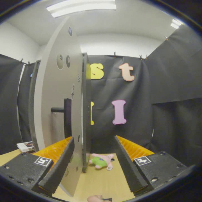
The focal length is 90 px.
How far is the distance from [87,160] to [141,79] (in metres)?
1.09

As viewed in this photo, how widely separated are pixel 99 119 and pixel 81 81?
2.147ft

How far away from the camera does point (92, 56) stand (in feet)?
3.50

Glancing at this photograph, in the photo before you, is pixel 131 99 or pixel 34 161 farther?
pixel 131 99

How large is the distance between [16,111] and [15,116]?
0.10 m

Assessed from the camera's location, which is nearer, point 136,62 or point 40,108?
point 40,108

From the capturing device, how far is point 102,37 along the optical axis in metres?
1.57

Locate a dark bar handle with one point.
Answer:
(66, 116)

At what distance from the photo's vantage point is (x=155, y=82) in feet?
2.90

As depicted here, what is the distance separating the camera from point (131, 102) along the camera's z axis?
1.00m

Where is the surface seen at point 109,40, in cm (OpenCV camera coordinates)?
(23.4, -148.1, 154.9)

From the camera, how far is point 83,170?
0.46 m

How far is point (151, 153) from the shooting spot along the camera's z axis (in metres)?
0.08

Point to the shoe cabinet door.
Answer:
[54, 115]

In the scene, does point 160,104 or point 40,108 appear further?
point 160,104

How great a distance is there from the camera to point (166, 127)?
2.339ft

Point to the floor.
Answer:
(102, 182)

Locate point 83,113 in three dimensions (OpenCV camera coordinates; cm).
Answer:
(-9.0, 7.3, 45.9)

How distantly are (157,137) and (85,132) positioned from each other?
847mm

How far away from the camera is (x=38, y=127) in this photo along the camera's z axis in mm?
110
